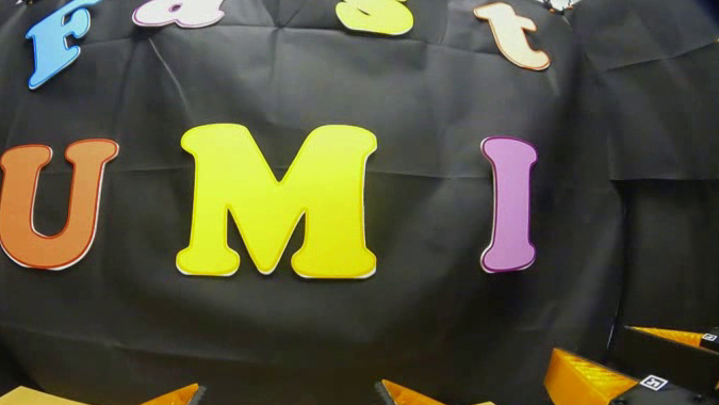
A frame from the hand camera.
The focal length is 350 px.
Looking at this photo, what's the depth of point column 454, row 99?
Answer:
689 mm
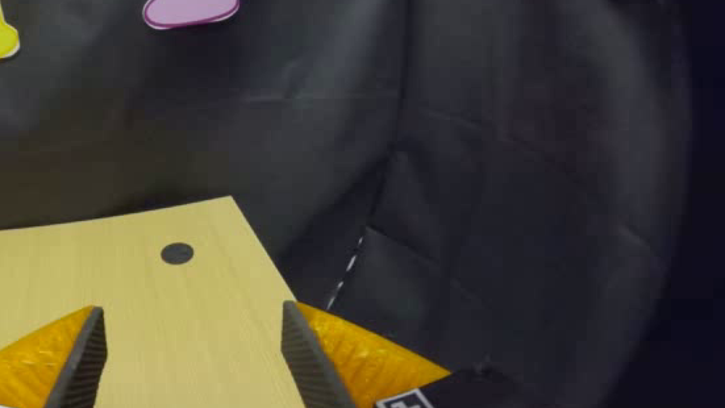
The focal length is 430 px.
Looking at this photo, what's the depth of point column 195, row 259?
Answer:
676 mm
